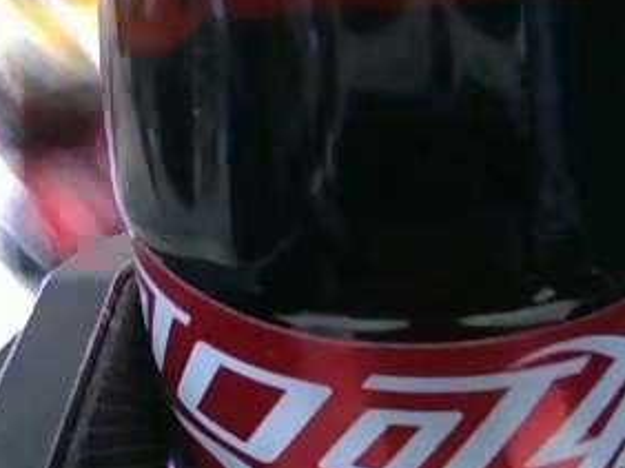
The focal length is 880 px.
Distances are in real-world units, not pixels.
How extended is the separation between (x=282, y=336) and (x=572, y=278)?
0.019 metres

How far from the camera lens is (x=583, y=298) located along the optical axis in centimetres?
5.6

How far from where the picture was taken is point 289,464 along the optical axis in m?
0.063

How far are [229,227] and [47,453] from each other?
20mm

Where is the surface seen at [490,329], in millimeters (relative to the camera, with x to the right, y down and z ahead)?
(11, 6, 56)

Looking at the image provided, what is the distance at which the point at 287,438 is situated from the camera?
2.45 inches

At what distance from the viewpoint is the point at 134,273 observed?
0.246ft

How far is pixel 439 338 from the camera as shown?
0.056m

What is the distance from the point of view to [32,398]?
63 millimetres

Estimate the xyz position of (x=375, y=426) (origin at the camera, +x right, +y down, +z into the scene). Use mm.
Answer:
(4, 13, 59)

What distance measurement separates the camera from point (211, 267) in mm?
60

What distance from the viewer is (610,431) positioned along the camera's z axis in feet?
0.200

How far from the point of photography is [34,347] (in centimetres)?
6.8

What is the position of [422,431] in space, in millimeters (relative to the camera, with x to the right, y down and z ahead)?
(7, 13, 59)
